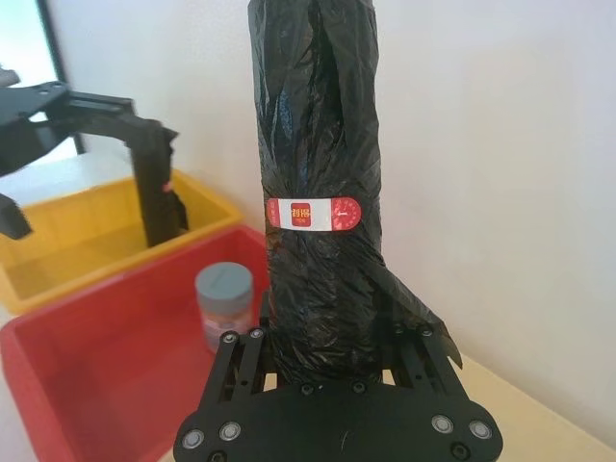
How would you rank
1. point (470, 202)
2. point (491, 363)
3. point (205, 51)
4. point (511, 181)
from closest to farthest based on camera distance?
point (511, 181) → point (470, 202) → point (491, 363) → point (205, 51)

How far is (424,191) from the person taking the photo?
283mm

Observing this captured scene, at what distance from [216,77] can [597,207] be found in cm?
36.7

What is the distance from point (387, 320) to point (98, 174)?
2.060 feet

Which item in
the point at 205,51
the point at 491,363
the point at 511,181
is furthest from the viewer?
the point at 205,51

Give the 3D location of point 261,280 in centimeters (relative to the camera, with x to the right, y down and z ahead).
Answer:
(-5.3, 5.5, 41.2)

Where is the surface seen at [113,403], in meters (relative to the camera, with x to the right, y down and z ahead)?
(-0.162, 0.144, 0.310)

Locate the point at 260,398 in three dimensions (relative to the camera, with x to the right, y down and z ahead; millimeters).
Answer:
(-14, 49, 110)

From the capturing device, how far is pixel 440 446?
9.5cm

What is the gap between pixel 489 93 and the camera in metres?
0.222

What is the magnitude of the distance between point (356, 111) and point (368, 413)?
84mm

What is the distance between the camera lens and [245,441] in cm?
9.9

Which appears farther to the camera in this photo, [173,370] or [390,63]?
[173,370]

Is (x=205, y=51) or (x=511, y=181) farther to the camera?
(x=205, y=51)

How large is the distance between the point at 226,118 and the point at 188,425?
37.5cm

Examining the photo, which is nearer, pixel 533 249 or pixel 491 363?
pixel 533 249

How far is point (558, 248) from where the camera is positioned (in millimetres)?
224

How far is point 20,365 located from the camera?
26.3 cm

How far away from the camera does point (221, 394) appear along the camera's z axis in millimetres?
122

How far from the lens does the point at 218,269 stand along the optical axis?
0.331m

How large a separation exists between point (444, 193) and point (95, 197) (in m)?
0.402

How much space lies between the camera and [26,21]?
2.228 ft

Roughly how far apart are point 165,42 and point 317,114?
43.8cm
